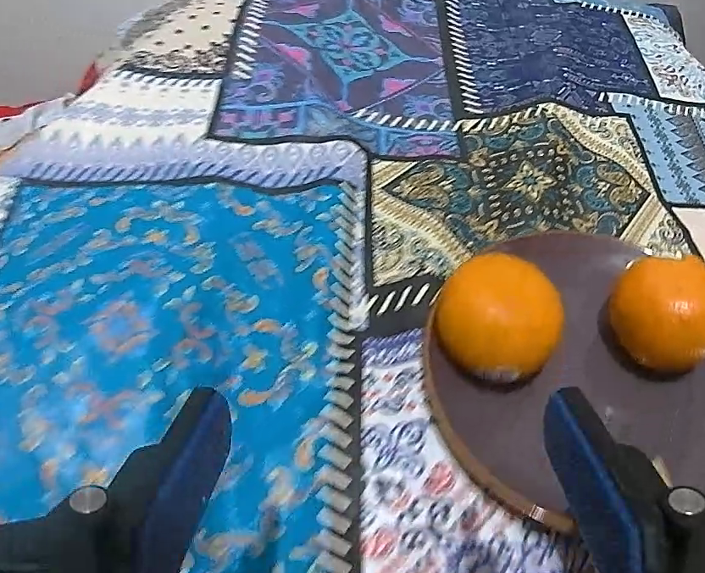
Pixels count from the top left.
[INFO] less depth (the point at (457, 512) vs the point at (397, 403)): The point at (457, 512)
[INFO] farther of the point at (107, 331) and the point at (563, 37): The point at (563, 37)
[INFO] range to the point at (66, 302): 248 millimeters
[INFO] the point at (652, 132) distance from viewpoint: 392 millimeters
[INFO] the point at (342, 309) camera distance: 287 millimeters
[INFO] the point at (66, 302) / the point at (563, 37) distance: 482 millimeters
